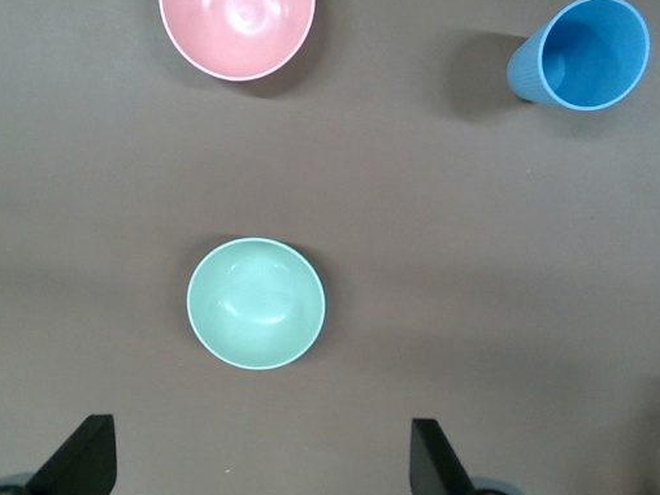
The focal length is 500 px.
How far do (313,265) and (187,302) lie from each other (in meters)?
0.136

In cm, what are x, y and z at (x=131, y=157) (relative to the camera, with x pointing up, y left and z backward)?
(9.3, 20.5, -50.7)

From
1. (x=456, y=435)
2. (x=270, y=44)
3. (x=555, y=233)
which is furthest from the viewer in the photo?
(x=456, y=435)

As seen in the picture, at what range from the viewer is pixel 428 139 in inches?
20.02

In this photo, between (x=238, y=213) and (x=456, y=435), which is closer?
(x=238, y=213)

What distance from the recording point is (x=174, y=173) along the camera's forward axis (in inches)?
20.15

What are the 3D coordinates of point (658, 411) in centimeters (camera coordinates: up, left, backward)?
(-18.2, -36.4, -57.6)

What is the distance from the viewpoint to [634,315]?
1.809 ft

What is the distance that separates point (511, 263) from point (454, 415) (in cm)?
18.4

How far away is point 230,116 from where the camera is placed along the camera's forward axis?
500 millimetres

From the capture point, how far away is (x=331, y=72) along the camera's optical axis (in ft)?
1.616

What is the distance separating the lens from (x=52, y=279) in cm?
53.4

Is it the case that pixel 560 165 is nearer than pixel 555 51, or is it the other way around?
pixel 555 51

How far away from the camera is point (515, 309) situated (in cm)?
54.9

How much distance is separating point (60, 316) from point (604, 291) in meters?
0.592

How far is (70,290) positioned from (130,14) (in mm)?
296

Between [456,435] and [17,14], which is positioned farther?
[456,435]

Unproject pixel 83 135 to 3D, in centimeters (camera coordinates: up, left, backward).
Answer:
(11.5, 25.4, -50.1)

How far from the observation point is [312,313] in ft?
1.709

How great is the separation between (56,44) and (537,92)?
0.455 meters

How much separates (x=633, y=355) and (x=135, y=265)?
1.800 feet

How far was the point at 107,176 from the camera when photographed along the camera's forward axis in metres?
0.511

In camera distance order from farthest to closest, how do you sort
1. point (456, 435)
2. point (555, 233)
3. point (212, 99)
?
point (456, 435)
point (555, 233)
point (212, 99)
